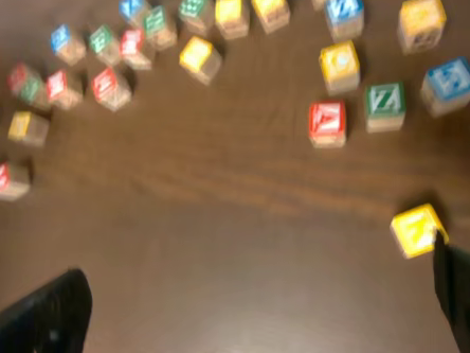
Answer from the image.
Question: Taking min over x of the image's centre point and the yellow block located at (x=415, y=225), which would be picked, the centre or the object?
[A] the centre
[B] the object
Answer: A

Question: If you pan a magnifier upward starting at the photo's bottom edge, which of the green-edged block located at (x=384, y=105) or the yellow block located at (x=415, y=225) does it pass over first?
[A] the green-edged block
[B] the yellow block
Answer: B

